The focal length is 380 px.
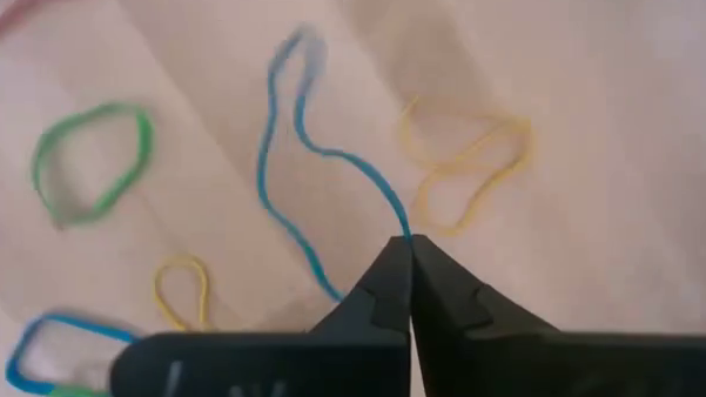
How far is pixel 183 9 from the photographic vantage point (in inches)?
7.50

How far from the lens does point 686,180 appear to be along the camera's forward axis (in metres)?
0.22

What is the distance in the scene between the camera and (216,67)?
0.638 feet

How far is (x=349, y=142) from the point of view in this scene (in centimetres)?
20.3

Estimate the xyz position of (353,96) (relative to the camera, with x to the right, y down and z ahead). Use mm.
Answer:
(0, -54, 201)

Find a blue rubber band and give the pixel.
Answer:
[284,123]

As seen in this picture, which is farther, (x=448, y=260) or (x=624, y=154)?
(x=624, y=154)

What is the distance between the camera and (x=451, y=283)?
0.07 metres

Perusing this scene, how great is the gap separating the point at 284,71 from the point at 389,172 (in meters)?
0.08

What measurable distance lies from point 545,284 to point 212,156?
0.656 ft

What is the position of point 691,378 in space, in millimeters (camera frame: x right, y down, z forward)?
(31, 17, 34)

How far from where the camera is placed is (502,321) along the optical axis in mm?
60

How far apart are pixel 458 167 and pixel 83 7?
0.21 meters

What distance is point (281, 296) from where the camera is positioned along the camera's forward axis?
0.21m

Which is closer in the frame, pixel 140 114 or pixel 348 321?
pixel 348 321

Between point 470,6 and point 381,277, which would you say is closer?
point 381,277

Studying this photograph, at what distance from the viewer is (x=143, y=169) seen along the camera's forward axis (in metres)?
0.20

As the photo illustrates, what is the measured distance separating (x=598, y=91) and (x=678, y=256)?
112 millimetres
